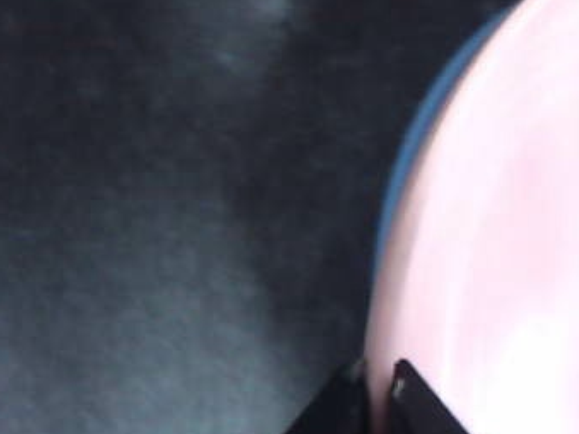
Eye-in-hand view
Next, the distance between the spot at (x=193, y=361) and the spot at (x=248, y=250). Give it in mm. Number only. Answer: 31
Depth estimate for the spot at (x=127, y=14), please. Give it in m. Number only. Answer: 0.196
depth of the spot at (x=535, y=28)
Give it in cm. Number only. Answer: 15.6
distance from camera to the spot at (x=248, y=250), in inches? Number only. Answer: 8.0
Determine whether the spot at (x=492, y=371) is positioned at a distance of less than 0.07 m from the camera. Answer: no
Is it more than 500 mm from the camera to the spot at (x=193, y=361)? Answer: no
